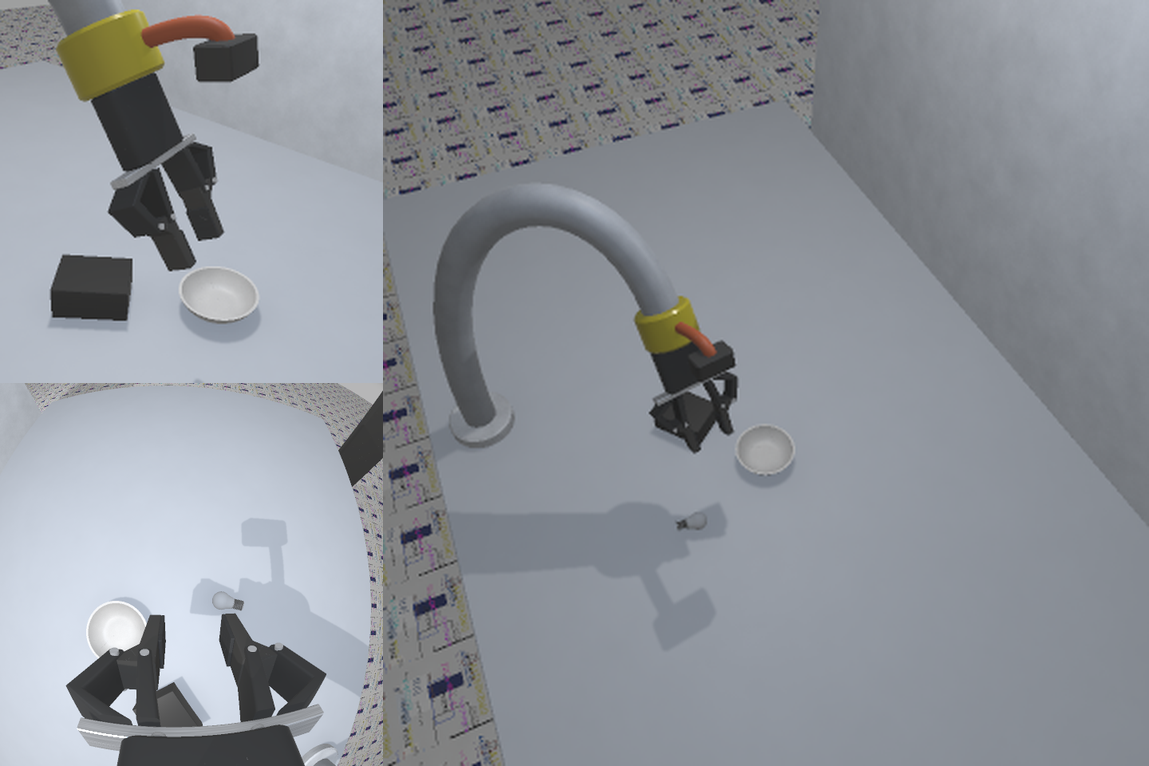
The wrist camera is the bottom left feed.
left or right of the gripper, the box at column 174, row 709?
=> Left
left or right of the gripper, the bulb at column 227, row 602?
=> Right
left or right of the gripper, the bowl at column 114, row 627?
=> Left
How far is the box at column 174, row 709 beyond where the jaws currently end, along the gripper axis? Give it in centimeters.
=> 3.0 centimeters
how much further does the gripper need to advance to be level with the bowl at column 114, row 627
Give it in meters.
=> 0.110 meters
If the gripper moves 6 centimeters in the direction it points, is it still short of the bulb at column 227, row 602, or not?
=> Yes
